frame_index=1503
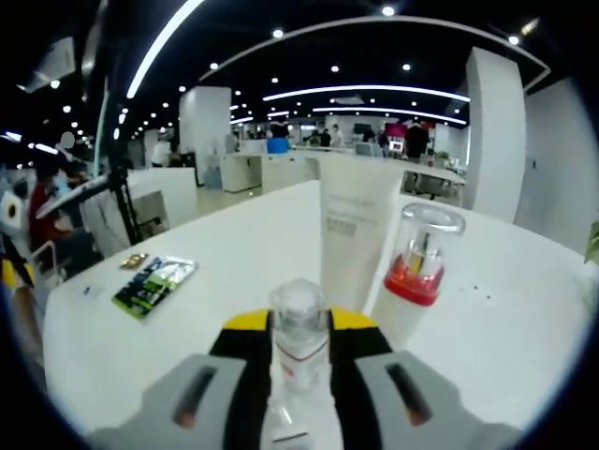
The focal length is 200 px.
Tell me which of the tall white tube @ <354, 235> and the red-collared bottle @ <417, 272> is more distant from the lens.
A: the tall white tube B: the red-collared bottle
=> A: the tall white tube
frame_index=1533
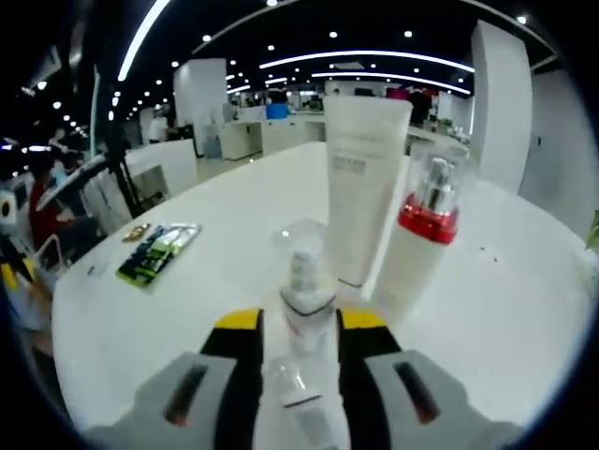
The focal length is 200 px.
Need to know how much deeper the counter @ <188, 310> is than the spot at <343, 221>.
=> 0.03 meters
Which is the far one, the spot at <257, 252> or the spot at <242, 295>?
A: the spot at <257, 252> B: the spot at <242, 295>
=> A: the spot at <257, 252>
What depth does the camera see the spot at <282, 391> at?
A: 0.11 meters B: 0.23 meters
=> A: 0.11 meters
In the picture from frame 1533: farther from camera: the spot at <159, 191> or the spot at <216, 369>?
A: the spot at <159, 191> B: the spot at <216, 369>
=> A: the spot at <159, 191>
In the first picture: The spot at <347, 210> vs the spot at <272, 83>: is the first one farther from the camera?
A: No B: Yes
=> A: No
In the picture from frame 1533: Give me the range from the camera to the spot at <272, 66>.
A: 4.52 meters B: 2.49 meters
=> A: 4.52 meters
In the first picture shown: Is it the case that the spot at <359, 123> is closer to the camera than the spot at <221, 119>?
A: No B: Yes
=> A: No
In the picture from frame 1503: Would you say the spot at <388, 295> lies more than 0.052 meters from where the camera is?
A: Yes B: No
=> A: Yes
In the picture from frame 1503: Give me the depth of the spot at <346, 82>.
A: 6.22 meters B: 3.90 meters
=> B: 3.90 meters
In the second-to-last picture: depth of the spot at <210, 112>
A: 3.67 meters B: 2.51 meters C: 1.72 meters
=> A: 3.67 meters
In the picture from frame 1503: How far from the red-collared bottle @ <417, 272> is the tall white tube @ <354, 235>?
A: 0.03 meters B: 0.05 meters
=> B: 0.05 meters
